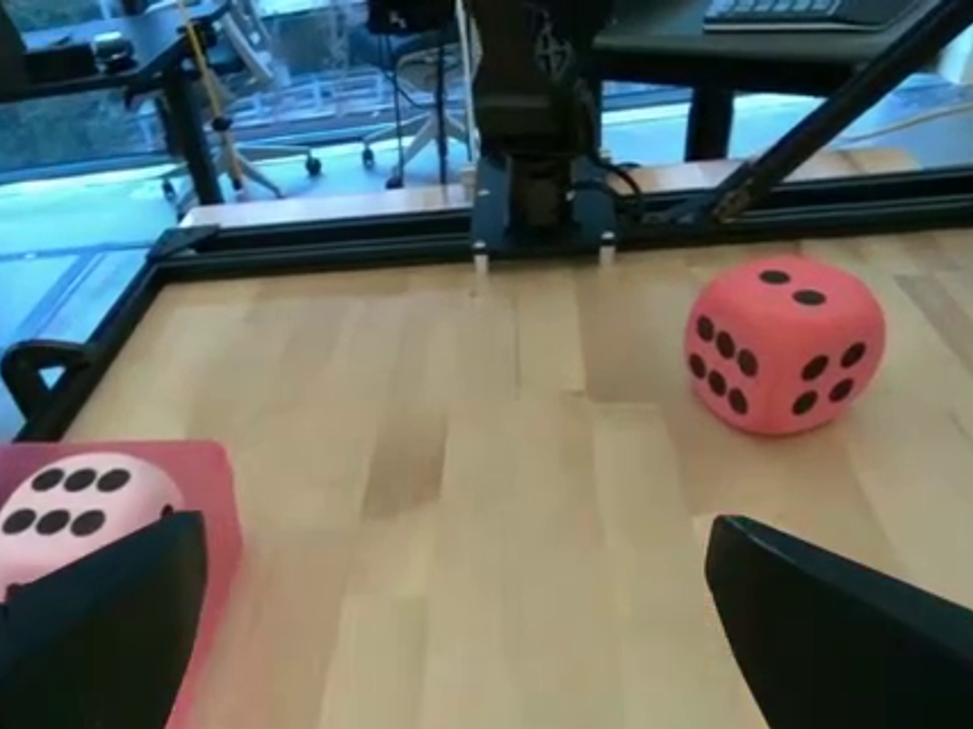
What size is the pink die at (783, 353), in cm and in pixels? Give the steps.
True size ≈ 9.2 cm
Opposite edges: (783, 258), (783, 433)
Size in pixels = 433 - 258 = 175 px
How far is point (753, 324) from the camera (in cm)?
36.0
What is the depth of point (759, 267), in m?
0.386
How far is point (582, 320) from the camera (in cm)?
48.7
